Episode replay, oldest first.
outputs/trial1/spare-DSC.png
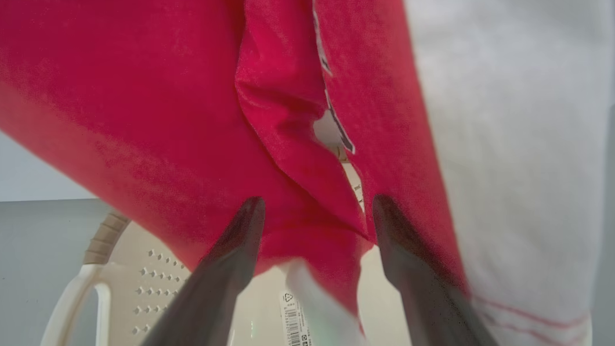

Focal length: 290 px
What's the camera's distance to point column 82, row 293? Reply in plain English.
Seen from the camera, point column 82, row 293 lies at a depth of 16.9cm.
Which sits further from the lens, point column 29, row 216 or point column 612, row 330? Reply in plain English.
Of point column 612, row 330 and point column 29, row 216, the more distant from the viewpoint is point column 612, row 330.
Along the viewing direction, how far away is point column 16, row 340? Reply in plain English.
The camera's distance to point column 16, row 340 comes out to 25.4cm.
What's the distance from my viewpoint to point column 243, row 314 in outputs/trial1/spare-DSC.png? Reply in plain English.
The z-distance from the camera to point column 243, row 314 in outputs/trial1/spare-DSC.png is 27.5cm.
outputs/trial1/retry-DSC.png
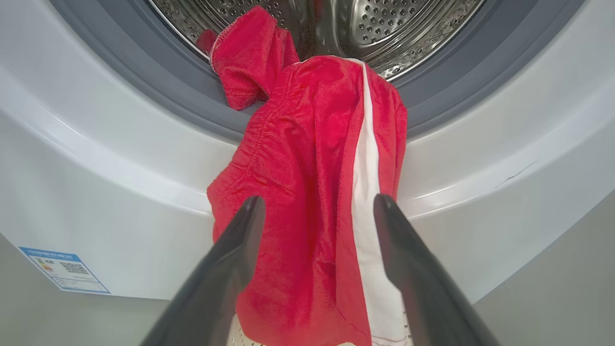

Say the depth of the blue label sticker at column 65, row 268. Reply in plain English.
The image puts the blue label sticker at column 65, row 268 at a depth of 34.9cm.
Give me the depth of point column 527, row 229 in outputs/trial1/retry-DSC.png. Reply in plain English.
Point column 527, row 229 in outputs/trial1/retry-DSC.png sits 26.0cm from the camera.
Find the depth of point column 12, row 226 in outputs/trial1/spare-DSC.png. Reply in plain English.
Seen from the camera, point column 12, row 226 in outputs/trial1/spare-DSC.png lies at a depth of 28.3cm.
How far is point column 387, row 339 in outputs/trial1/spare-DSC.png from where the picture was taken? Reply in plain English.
The estimated depth of point column 387, row 339 in outputs/trial1/spare-DSC.png from the camera is 27.5cm.
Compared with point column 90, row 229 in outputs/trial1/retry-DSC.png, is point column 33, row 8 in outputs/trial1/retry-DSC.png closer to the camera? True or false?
true
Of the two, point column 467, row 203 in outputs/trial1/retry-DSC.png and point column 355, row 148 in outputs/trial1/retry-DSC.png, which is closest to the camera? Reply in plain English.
Point column 467, row 203 in outputs/trial1/retry-DSC.png and point column 355, row 148 in outputs/trial1/retry-DSC.png differ in depth, and the closer of them is point column 355, row 148 in outputs/trial1/retry-DSC.png.
